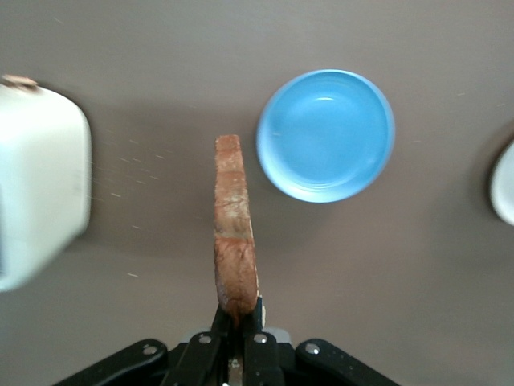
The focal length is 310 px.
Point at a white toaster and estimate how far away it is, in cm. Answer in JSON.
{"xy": [40, 202], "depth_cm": 35.7}
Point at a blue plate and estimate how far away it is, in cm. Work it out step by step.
Position in the image: (325, 134)
Opposite edges: (256, 136), (394, 136)
Size in the image = 394 - 256 = 138 px
Physical size ≈ 20.4 cm
Distance from the camera = focal length · physical size / size in the image = 310 · 20.4 / 138 = 45.8 cm
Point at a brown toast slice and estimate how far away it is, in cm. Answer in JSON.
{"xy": [235, 229], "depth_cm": 14.1}
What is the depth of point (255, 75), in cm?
44.0
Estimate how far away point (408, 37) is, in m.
0.43
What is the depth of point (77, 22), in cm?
40.1
